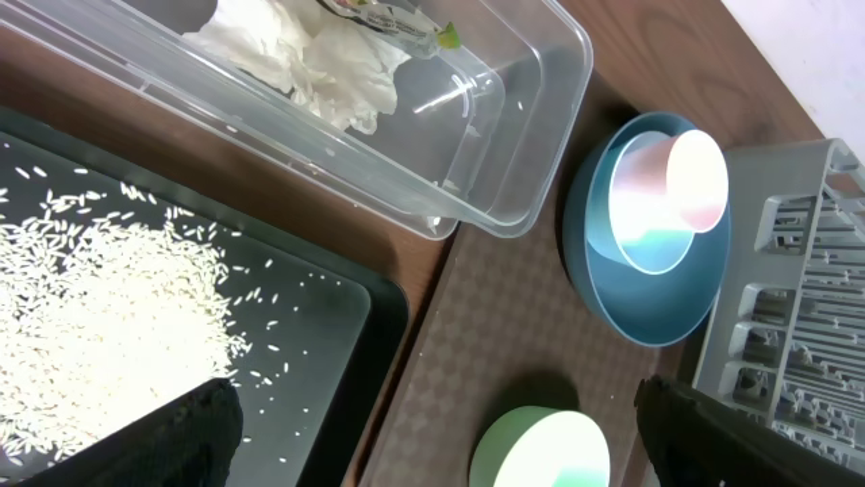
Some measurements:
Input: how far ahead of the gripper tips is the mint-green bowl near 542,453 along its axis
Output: about 7.4 inches
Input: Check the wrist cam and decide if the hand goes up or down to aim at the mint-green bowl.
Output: down
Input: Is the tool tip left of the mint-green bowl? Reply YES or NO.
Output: YES
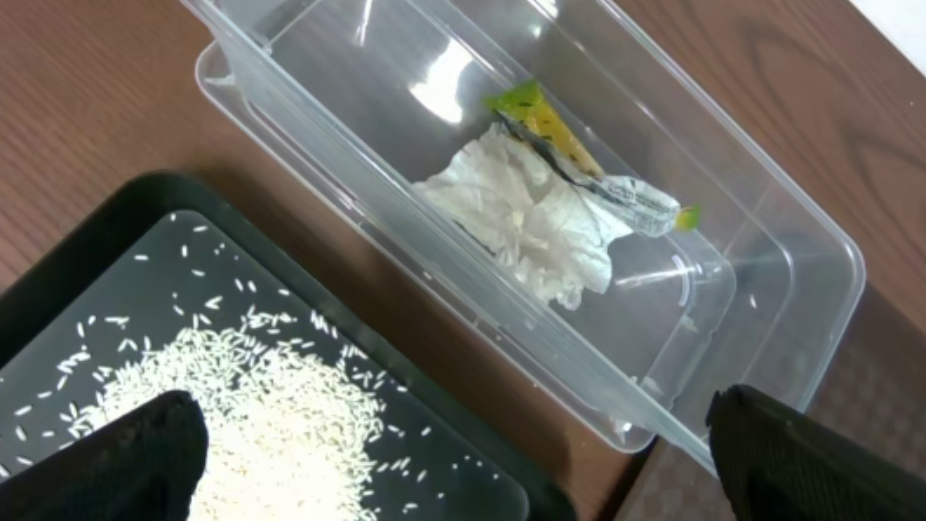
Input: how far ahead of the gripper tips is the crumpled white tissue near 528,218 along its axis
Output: about 7.7 inches
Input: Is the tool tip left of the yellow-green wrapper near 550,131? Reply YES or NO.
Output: YES
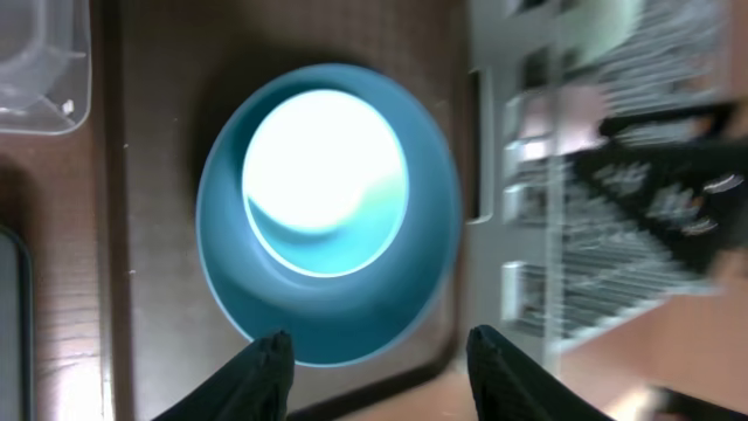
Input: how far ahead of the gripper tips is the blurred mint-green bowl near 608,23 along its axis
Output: about 14.0 inches
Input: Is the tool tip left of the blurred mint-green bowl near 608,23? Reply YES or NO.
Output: YES
